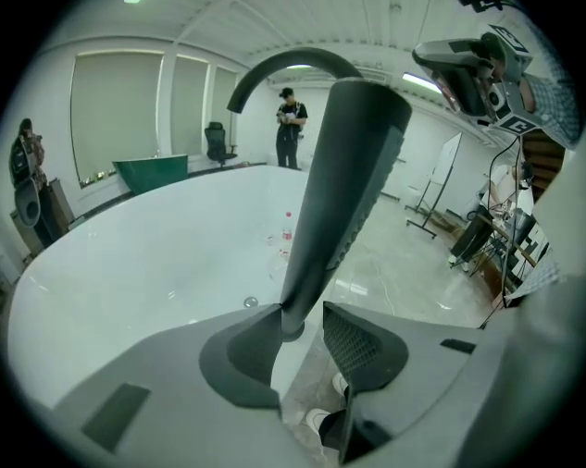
The camera sees the spot at pixel (x=186, y=138) at a depth of 2.2 meters.
From the look of it, the spot at pixel (x=402, y=251) is 1.4 meters from the camera.
The spot at pixel (x=404, y=206) sits 3.0 meters from the camera.
From the viewpoint of this photo, the spot at pixel (x=269, y=279) is 0.7 meters away.
